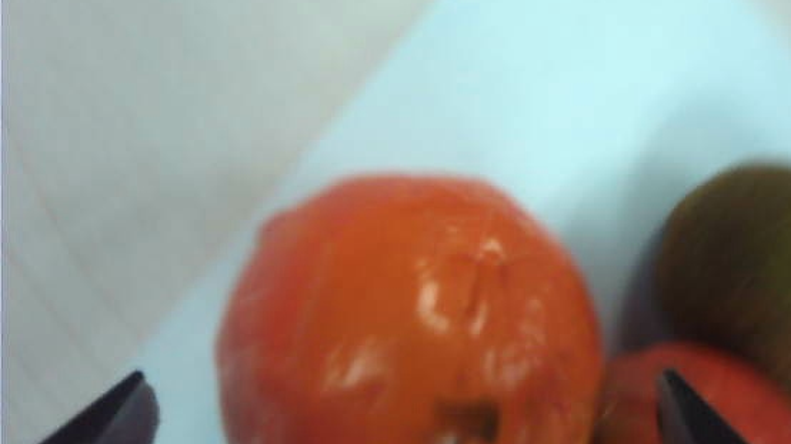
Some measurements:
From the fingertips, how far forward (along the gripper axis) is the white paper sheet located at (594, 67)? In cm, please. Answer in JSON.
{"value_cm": 11.9}
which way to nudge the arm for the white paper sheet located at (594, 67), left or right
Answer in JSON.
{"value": "right"}
